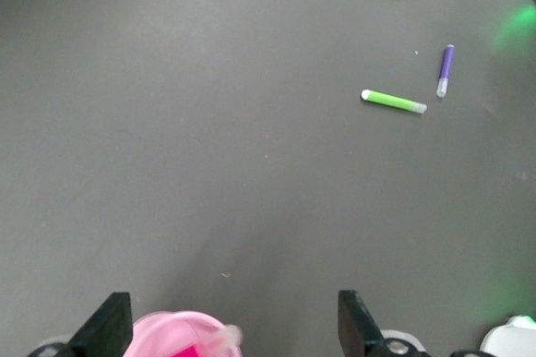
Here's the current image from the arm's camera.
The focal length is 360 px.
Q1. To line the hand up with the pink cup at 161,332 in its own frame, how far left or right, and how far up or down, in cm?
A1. left 7.7 cm, then down 9.0 cm

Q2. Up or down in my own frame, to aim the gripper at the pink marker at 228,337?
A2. down

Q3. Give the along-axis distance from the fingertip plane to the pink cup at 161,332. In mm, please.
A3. 151 mm

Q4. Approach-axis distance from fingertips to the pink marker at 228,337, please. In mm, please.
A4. 116 mm

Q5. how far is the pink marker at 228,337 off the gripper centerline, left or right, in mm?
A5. left 14 mm

